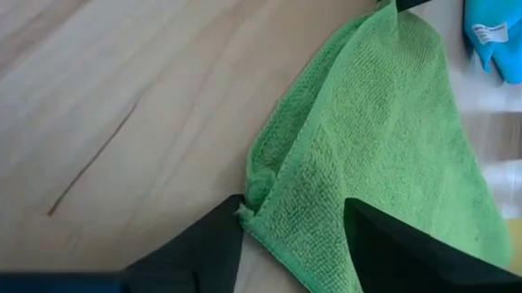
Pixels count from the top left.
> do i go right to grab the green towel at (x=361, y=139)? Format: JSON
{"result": true}
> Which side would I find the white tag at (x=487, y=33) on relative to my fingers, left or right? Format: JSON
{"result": "right"}
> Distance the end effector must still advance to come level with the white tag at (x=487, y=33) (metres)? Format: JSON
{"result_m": 0.19}
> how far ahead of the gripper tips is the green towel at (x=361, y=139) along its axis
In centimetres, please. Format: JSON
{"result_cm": 4}
